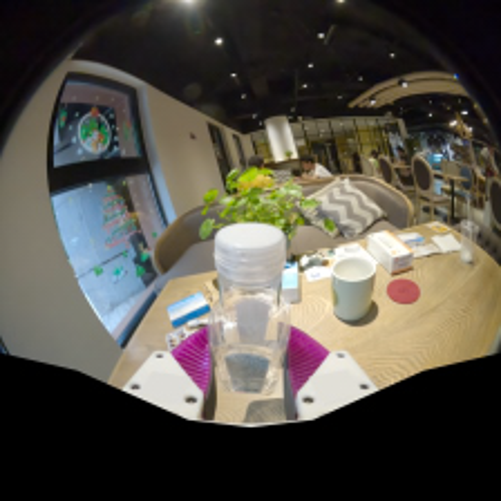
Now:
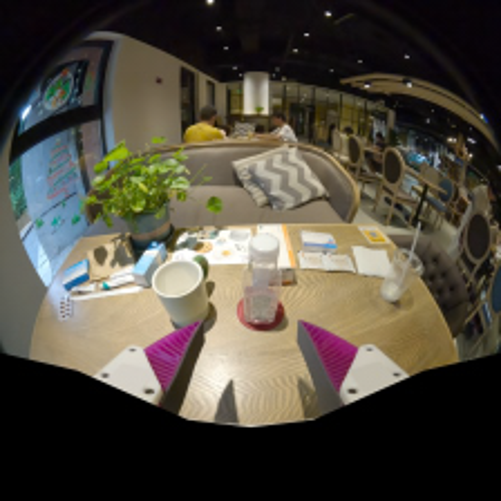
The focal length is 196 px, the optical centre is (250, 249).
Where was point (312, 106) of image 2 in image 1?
[330, 140]
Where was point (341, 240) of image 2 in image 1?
[423, 235]
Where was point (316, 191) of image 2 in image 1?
[376, 213]
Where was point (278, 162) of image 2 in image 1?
[338, 194]
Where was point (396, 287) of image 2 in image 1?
[468, 252]
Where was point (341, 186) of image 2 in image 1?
[395, 203]
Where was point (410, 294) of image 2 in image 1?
[476, 255]
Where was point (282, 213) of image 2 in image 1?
[356, 237]
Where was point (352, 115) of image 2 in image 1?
[369, 137]
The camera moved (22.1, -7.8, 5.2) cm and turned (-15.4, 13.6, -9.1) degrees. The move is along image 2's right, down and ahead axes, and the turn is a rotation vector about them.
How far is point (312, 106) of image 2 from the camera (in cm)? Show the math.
Match in image 1: (330, 140)
Lens distortion: too large to triangulate
Depth ≈ 453.3 cm
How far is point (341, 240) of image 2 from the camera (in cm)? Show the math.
Match in image 1: (423, 235)
Lens distortion: too large to triangulate
Depth ≈ 54.3 cm
